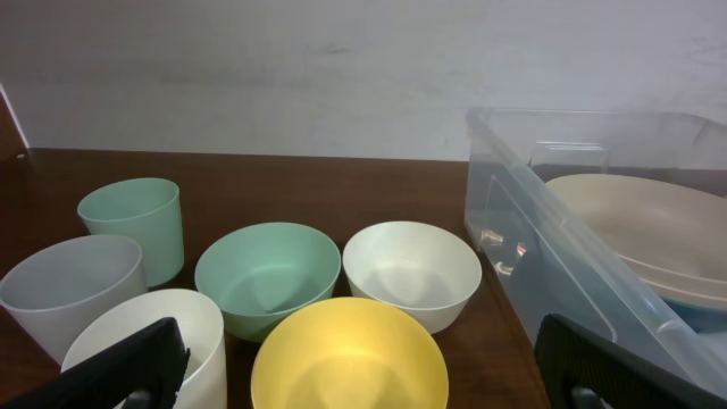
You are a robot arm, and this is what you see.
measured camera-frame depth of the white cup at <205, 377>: 7.3 in
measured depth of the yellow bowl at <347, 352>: 11.2 in
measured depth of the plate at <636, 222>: 16.1 in
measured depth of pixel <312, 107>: 23.0 in
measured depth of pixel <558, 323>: 3.4 in
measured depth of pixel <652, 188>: 16.2 in
